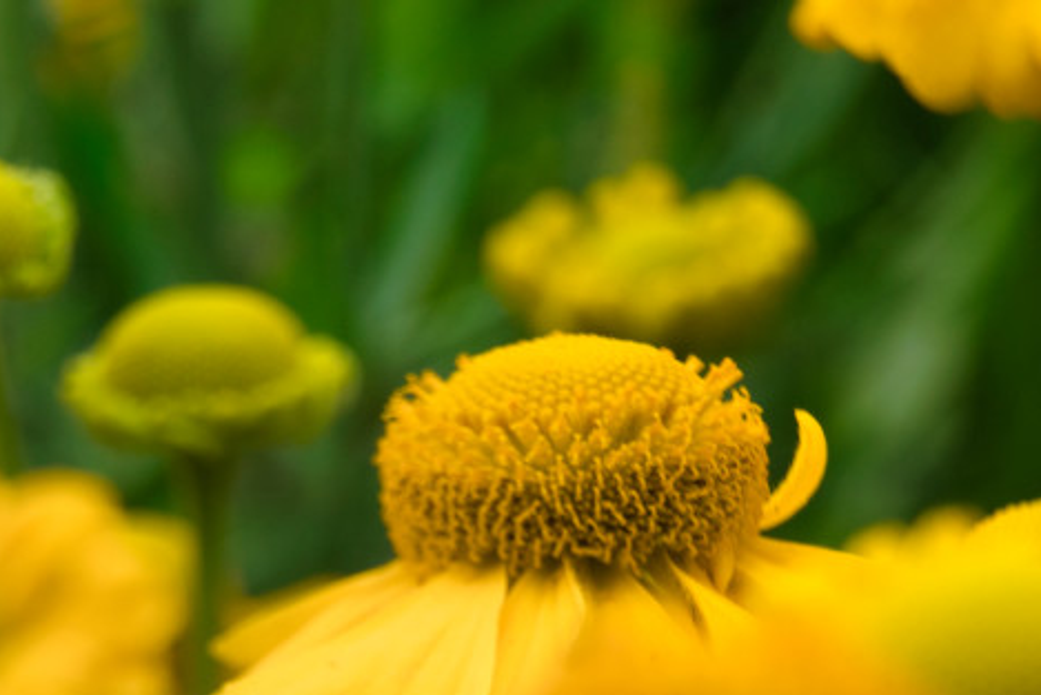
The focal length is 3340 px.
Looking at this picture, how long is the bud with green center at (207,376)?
roughly 1.8 cm
